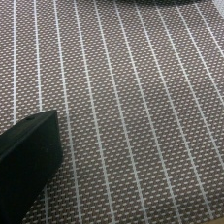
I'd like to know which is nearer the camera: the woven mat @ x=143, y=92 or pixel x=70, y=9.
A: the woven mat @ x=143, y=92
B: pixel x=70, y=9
A
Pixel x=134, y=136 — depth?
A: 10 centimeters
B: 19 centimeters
A
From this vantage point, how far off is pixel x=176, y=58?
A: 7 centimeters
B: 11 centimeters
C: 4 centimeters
B
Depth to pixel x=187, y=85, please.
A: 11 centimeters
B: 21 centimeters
A
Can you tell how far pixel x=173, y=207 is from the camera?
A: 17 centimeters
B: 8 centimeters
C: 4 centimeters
B
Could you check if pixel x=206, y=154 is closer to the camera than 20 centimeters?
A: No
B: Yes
B
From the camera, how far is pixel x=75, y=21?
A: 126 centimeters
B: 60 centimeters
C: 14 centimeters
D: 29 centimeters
C
